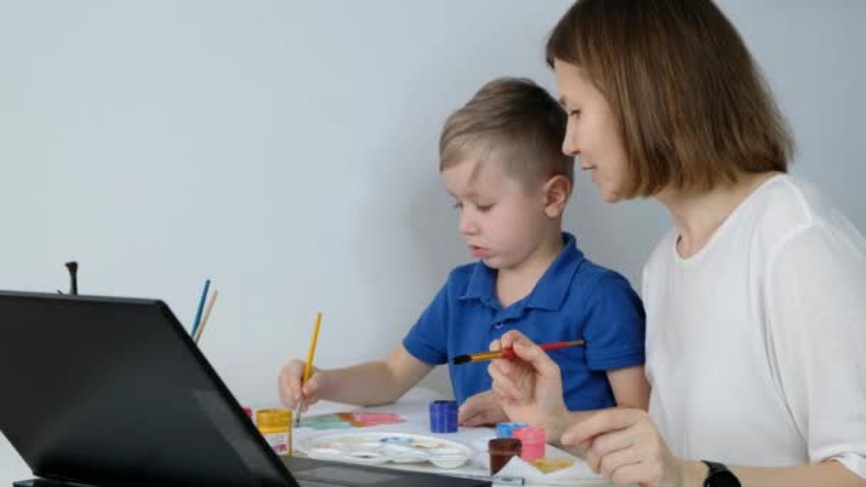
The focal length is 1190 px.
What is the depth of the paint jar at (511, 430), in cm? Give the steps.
Edge pixels: (495, 426), (526, 427)
Physical span ≈ 3.1 cm
Span in pixels = √((526 - 495)² + (427 - 426)²) = 31 px
Distance from the camera = focal length · physical span / span in pixels = 1190 · 3.1 / 31 = 119.0 cm
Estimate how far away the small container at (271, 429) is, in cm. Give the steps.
Edge pixels: (279, 408), (279, 455)
Physical span ≈ 4.8 cm
Span in pixels = 455 - 408 = 47 px
Distance from the camera = focal length · physical span / span in pixels = 1190 · 4.8 / 47 = 121.5 cm
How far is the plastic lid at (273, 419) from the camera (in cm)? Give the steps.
Edge pixels: (255, 420), (292, 418)
Physical span ≈ 3.8 cm
Span in pixels = √((292 - 255)² + (420 - 418)²) = 37 px
Distance from the camera = focal length · physical span / span in pixels = 1190 · 3.8 / 37 = 122.2 cm
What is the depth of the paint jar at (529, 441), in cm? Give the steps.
Edge pixels: (529, 426), (529, 461)
Physical span ≈ 3.4 cm
Span in pixels = 461 - 426 = 35 px
Distance from the camera = focal length · physical span / span in pixels = 1190 · 3.4 / 35 = 115.6 cm
